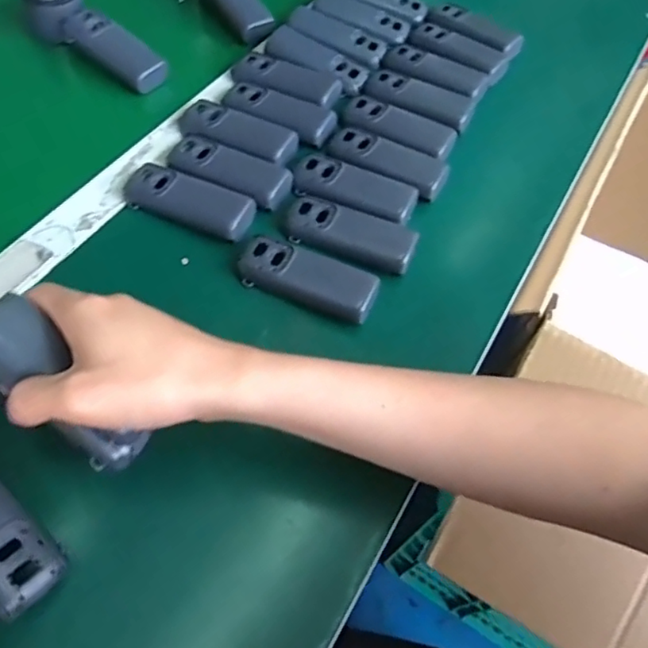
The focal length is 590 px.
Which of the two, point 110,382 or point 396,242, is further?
point 396,242

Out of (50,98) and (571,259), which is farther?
(50,98)

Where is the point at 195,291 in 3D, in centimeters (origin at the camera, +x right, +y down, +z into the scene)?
(-9.6, -2.5, 43.9)

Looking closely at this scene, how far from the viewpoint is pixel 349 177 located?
1.599 feet

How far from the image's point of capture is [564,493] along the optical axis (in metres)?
0.31

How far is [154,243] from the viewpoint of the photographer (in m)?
0.45

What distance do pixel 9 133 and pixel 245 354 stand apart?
0.99 metres

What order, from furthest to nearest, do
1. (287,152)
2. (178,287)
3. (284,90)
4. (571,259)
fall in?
(571,259) > (284,90) > (287,152) > (178,287)

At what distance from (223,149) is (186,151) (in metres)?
0.03

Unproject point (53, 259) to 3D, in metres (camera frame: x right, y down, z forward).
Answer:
(-0.203, -0.049, 0.435)

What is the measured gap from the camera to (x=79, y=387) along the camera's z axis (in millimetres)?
287

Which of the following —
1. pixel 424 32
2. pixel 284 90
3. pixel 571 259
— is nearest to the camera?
pixel 284 90

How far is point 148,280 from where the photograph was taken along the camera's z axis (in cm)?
44.1

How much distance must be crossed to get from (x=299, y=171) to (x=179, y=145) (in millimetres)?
106

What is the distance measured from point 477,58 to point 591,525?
0.45m

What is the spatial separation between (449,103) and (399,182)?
0.12m

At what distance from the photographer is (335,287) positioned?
0.43m

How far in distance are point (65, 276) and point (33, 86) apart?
77.8cm

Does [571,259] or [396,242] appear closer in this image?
[396,242]

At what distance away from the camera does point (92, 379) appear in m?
0.29

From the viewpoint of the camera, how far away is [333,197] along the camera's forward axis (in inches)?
18.95

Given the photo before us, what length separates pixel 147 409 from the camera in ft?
0.97

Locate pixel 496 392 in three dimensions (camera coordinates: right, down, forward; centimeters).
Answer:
(9.1, 3.5, 32.0)
